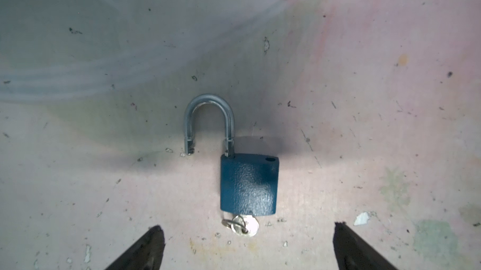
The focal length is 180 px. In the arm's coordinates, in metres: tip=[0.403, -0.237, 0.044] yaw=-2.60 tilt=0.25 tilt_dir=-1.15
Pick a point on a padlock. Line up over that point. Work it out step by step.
Padlock: pixel (249, 171)
Going straight down, the gripper lands at: (244, 205)
Error right in the image ~ 0.003 m
Error up in the image ~ 0.022 m
Image right, in the arm's axes = (cos(yaw), sin(yaw)) = (cos(-2.60), sin(-2.60)) = (-0.857, -0.516)
Image up, in the arm's axes = (-sin(yaw), cos(yaw)) = (0.516, -0.857)
Move = error right * image right + error up * image up = 0.003 * (-0.857, -0.516) + 0.022 * (0.516, -0.857) = (0.009, -0.020) m
Target = tip + move = (0.403, -0.237) + (0.009, -0.020) = (0.412, -0.257) m
Distance to move = sqrt(0.009**2 + (-0.020)**2) = 0.022 m
Lined up before moving (within 0.02 m)? 0.022 >= 0.02, so no
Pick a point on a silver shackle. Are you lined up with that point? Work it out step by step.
Silver shackle: pixel (205, 99)
Going straight down, the gripper lands at: (244, 205)
Error right in the image ~ -0.025 m
Error up in the image ~ 0.063 m
Image right, in the arm's axes = (cos(yaw), sin(yaw)) = (cos(-2.60), sin(-2.60)) = (-0.857, -0.516)
Image up, in the arm's axes = (-sin(yaw), cos(yaw)) = (0.516, -0.857)
Move = error right * image right + error up * image up = -0.025 * (-0.857, -0.516) + 0.063 * (0.516, -0.857) = (0.054, -0.041) m
Target = tip + move = (0.403, -0.237) + (0.054, -0.041) = (0.457, -0.278) m
Distance to move = sqrt(0.054**2 + (-0.041)**2) = 0.068 m
Lined up (within 0.02 m)? 0.068 >= 0.02, so no
